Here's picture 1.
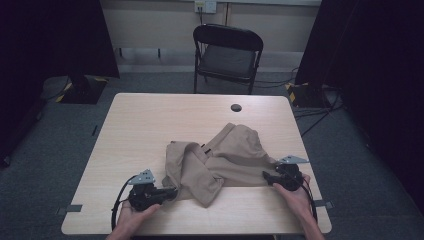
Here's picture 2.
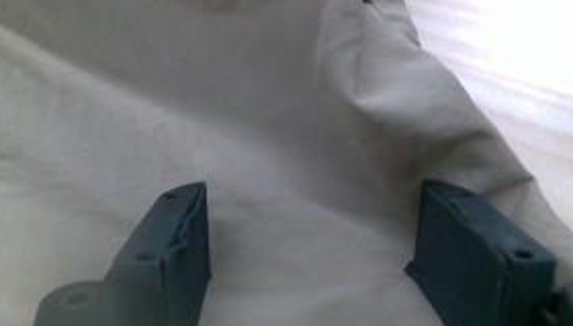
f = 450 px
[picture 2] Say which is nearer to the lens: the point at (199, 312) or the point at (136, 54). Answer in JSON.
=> {"estimate": "point at (199, 312)"}
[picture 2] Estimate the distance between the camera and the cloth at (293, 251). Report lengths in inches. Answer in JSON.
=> {"estimate_in": 3.8}
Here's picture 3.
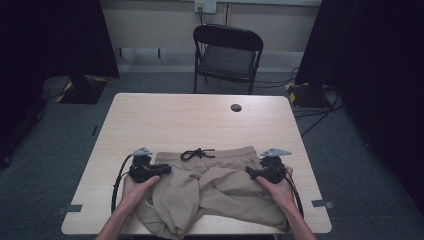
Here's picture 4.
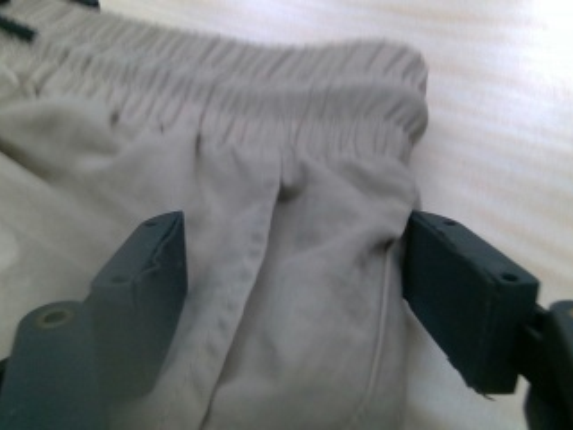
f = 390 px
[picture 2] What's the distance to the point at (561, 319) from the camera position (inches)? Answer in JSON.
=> {"estimate_in": 2.5}
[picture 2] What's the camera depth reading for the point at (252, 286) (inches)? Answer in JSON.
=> {"estimate_in": 3.6}
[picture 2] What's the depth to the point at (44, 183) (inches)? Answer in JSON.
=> {"estimate_in": 4.1}
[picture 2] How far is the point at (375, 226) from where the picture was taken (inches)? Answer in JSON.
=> {"estimate_in": 3.9}
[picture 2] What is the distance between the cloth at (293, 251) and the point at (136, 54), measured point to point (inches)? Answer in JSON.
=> {"estimate_in": 3.2}
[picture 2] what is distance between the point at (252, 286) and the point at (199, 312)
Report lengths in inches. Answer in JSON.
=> {"estimate_in": 0.5}
